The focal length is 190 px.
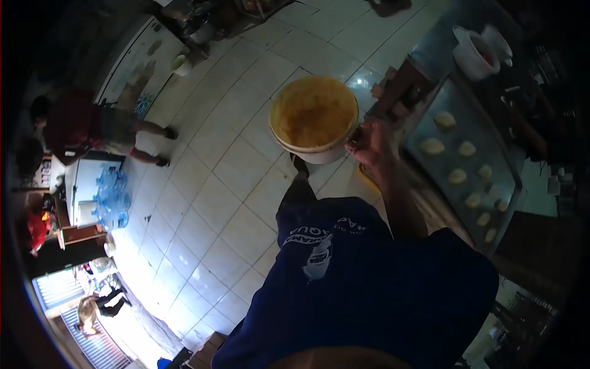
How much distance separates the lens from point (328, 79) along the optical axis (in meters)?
0.465

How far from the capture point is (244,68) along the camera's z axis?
5.047 feet

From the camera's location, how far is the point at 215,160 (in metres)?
1.582

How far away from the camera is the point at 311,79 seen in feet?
1.570

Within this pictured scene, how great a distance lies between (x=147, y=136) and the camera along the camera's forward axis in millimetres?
1597

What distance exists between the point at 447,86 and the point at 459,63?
23.4cm

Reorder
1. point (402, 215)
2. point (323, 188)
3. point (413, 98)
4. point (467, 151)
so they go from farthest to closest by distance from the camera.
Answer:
point (323, 188), point (413, 98), point (467, 151), point (402, 215)

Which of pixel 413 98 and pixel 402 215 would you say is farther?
pixel 413 98

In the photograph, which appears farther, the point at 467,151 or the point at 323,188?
the point at 323,188

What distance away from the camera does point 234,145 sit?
1.539 m

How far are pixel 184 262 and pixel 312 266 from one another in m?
2.095

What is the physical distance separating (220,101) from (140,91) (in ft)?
4.000

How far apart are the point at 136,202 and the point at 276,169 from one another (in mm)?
1980

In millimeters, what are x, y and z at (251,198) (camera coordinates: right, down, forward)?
(-412, 143, 1543)

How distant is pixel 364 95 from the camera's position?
1470 millimetres

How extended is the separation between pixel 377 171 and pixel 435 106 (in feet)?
1.442

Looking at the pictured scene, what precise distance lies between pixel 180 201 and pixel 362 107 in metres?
1.974

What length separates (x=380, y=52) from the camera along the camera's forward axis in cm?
141.1

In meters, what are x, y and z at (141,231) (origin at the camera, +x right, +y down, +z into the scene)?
(-2.102, 0.661, 1.762)

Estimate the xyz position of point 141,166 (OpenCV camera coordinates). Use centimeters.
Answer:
(-191.7, -18.2, 166.1)

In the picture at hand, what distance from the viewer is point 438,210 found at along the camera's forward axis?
61.4cm

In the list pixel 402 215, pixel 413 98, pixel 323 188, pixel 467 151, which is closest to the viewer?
pixel 402 215
